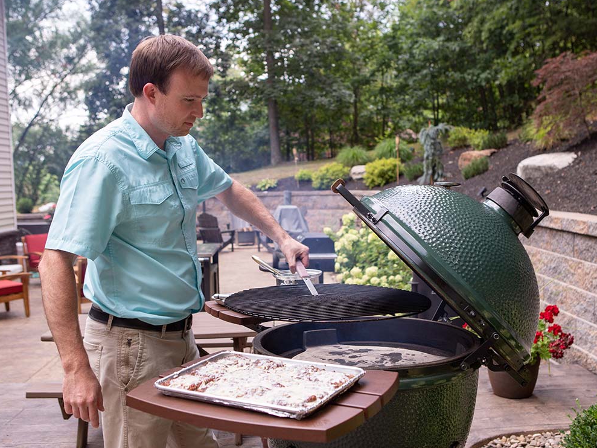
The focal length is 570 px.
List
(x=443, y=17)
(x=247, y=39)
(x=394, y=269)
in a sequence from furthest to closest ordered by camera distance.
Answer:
1. (x=247, y=39)
2. (x=443, y=17)
3. (x=394, y=269)

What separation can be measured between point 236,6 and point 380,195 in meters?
18.0

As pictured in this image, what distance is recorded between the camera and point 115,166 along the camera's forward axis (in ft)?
5.50

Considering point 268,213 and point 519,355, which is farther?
point 268,213

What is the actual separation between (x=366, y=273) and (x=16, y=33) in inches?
824

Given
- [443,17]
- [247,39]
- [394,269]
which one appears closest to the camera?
[394,269]

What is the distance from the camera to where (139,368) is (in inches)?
70.7

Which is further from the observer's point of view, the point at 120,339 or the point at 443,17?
the point at 443,17

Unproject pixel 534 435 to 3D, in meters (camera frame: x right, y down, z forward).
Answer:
(1.24, 1.11, 2.93)

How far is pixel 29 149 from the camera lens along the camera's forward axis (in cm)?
2266

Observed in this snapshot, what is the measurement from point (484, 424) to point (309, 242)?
12.2 ft

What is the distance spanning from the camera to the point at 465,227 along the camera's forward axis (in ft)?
5.55

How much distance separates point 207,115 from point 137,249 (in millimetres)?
18044

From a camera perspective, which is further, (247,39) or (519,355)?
(247,39)

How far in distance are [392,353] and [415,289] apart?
6.43 feet

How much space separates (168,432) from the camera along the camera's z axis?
6.06 ft

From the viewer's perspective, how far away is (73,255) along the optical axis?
1.58 meters

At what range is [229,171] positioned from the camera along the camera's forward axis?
19.5 metres

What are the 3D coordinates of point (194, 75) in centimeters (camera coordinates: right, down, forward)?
(-31, -45, 171)

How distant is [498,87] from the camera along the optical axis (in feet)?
45.4

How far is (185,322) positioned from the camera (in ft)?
6.31

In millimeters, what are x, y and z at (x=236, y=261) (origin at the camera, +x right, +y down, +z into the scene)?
(-1167, 716, 10793)

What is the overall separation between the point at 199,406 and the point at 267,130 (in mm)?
19060
